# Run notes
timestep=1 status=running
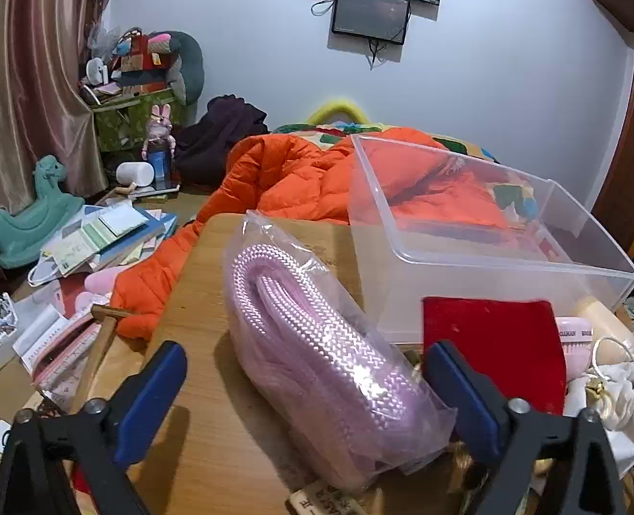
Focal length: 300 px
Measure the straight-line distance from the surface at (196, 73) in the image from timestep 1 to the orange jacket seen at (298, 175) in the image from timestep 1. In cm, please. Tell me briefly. Straight line: 153.2 cm.
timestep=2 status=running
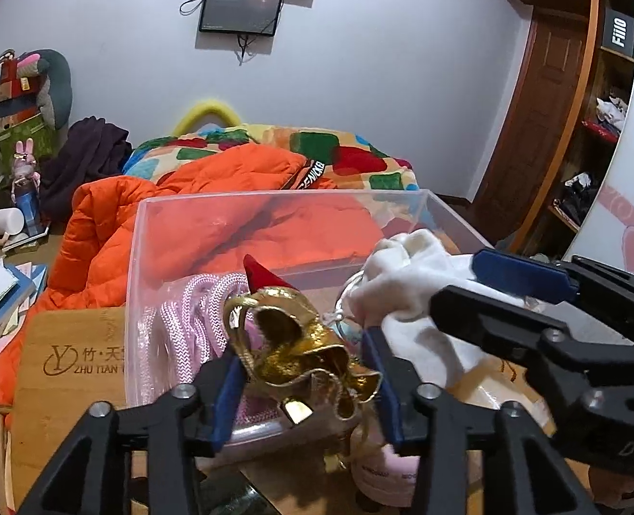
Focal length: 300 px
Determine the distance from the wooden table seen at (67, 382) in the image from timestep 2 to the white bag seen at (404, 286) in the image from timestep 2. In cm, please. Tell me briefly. Approximately 21.5 cm.
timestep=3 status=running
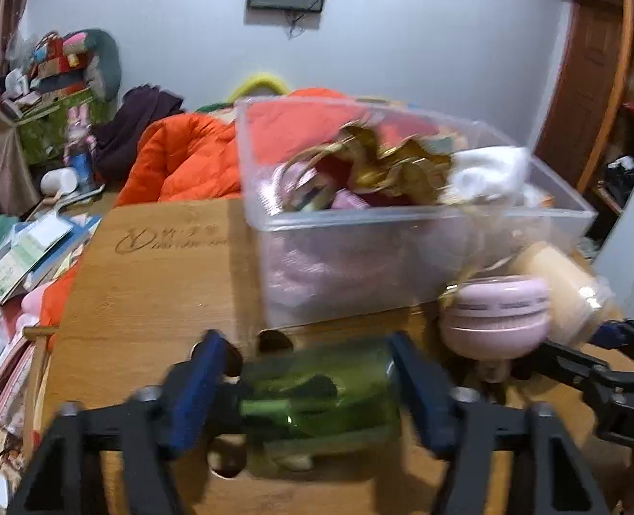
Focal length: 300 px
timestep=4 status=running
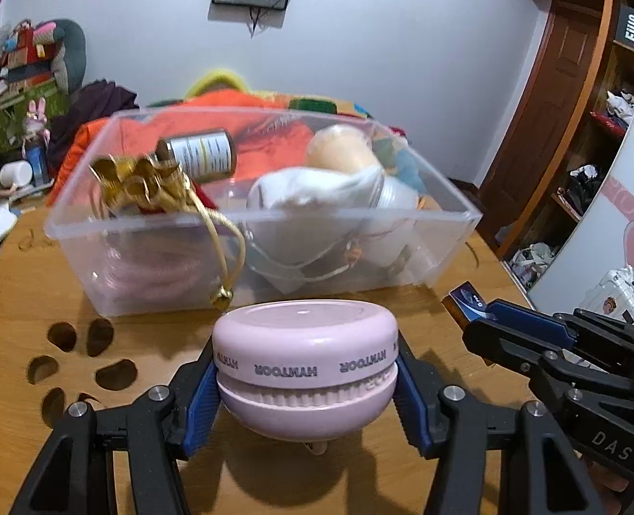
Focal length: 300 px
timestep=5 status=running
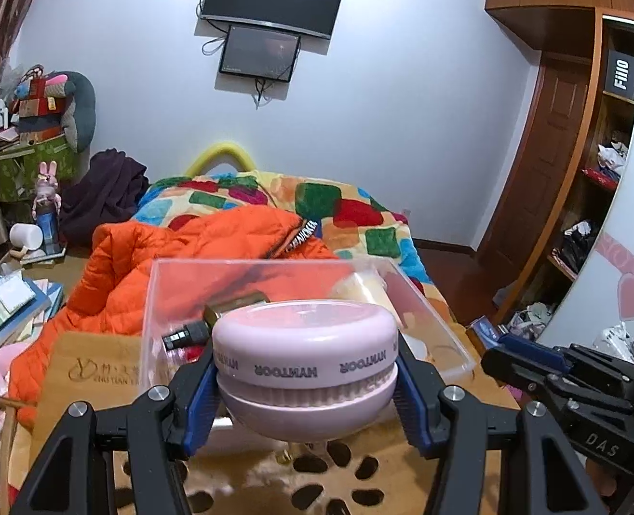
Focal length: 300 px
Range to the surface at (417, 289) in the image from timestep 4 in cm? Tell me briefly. About 23.5 cm from the camera.
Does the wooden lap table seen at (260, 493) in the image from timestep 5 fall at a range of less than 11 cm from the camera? no
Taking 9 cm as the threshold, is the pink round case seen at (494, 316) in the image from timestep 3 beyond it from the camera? yes
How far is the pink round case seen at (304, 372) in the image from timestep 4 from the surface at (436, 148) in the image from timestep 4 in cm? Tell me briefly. About 238.9 cm.
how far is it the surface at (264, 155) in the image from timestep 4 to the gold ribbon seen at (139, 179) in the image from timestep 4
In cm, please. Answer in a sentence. I get 18.1 cm.
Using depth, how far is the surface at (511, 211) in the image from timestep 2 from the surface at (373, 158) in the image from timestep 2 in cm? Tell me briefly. About 171.8 cm apart.
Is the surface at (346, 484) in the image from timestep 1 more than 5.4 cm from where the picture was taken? yes
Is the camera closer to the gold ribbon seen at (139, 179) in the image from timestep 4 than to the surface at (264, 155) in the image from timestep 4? yes
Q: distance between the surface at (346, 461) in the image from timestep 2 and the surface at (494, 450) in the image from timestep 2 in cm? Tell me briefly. Around 11.5 cm, point to point.
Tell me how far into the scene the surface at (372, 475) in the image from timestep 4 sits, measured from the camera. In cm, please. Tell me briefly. Somewhere near 12.4 cm.
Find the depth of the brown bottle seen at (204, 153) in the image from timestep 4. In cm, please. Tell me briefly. Somewhere near 18.3 cm.
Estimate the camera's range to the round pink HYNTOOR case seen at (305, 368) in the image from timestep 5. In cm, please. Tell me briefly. Roughly 6.9 cm.
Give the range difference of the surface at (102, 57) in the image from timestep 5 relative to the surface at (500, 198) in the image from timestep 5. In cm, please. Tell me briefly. About -109.1 cm.
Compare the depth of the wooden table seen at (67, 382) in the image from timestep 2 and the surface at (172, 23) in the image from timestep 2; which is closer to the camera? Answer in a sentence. I'd say the wooden table seen at (67, 382) in the image from timestep 2.
